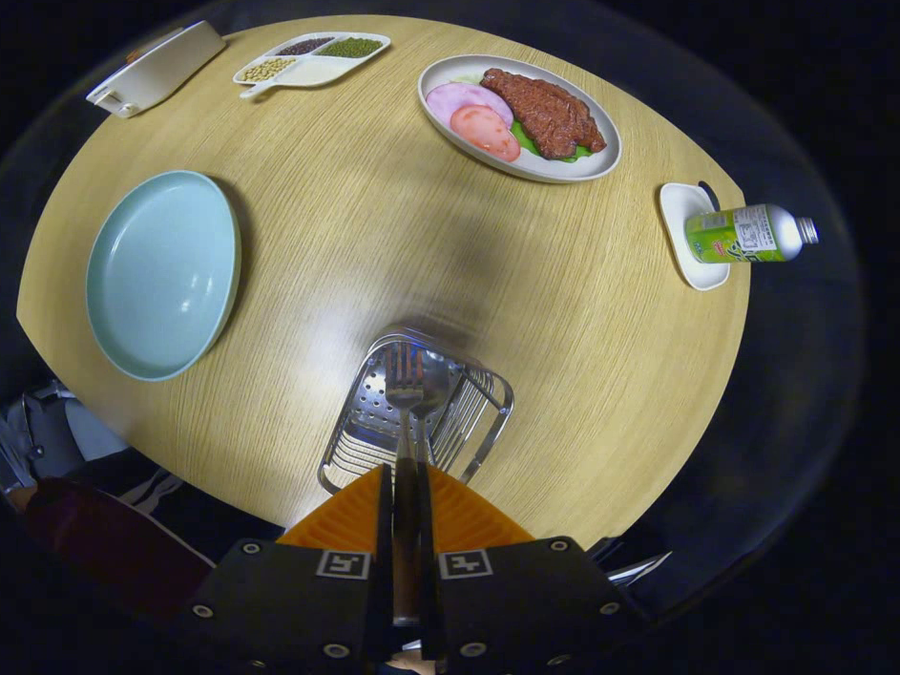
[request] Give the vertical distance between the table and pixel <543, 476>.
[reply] 0.0 centimeters
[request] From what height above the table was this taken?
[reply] 23.7 centimeters
